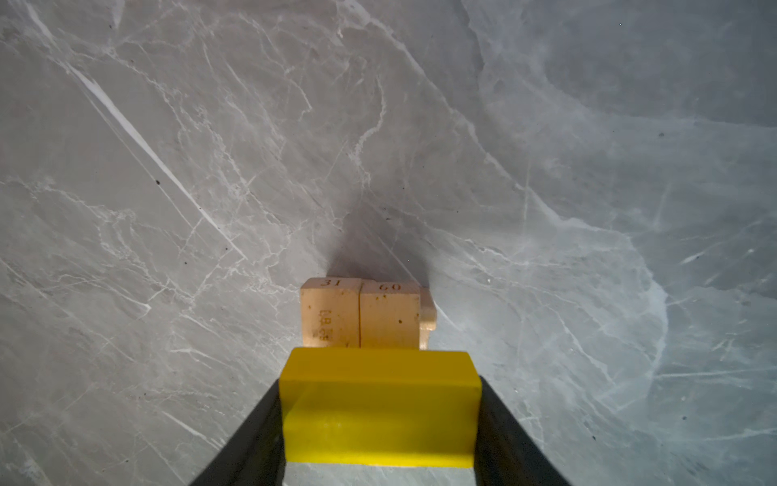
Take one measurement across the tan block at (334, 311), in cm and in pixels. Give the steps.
Actual size ≈ 2.3 cm
Edges: (301, 311), (358, 312)
Size in the image = √((358 - 301)² + (312 - 311)²) = 57 px
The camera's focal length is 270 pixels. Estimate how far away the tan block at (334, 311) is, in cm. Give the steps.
Depth = focal length · actual size / size in the image = 270 · 2.3 / 57 = 10.9 cm
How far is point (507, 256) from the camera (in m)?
0.15
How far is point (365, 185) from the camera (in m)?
0.15
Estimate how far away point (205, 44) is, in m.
0.14
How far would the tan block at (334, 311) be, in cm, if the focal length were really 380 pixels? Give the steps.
Depth = focal length · actual size / size in the image = 380 · 2.3 / 57 = 15.3 cm
